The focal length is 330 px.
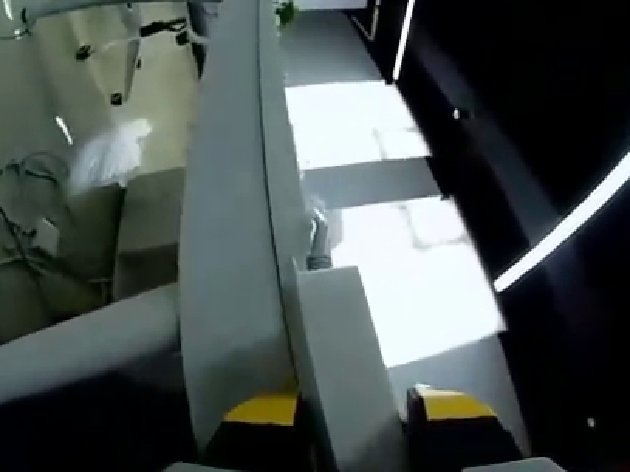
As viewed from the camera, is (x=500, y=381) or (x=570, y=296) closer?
(x=570, y=296)

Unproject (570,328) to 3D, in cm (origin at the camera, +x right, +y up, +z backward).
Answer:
(217.1, -80.8, -208.1)

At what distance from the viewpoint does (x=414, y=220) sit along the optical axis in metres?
3.300

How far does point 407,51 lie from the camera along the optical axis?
13.000ft

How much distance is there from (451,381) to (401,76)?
4104 mm

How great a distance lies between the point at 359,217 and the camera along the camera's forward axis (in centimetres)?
331.8

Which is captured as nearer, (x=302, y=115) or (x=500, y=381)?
(x=500, y=381)

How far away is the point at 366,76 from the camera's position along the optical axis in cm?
469.0

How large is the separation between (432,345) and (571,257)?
1449 millimetres

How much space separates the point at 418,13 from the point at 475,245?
10.270 feet

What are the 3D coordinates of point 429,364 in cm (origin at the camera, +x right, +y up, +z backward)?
(97.8, -112.7, -255.8)

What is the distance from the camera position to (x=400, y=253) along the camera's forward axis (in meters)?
3.111

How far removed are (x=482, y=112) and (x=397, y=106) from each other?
1.709 meters

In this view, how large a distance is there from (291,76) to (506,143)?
3395mm

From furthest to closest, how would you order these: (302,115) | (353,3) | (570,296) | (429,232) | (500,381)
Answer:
1. (353,3)
2. (302,115)
3. (429,232)
4. (500,381)
5. (570,296)

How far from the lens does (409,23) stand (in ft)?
10.742

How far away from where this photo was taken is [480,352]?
2586mm

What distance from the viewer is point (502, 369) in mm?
2494

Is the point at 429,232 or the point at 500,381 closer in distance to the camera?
the point at 500,381

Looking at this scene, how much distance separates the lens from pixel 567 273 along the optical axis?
210.2 cm

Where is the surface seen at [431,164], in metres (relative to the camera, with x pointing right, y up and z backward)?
(1.382, 0.866, -3.676)

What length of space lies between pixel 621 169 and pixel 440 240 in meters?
2.058

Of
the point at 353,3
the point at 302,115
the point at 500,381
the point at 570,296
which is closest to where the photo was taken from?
the point at 570,296
